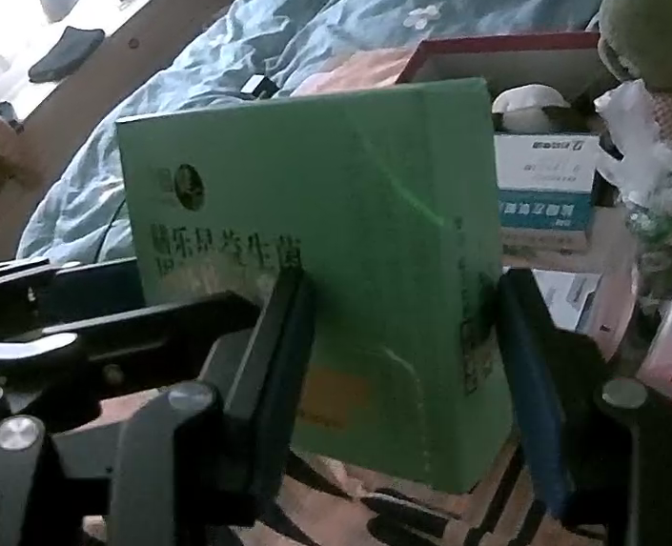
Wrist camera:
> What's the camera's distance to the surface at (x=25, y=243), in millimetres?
1004
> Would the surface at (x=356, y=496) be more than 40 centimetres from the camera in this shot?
No
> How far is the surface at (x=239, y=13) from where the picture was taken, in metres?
1.117
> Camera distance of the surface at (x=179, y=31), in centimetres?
220.1
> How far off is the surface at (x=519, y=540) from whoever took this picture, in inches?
10.5
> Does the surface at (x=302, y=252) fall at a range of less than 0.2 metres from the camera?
Yes
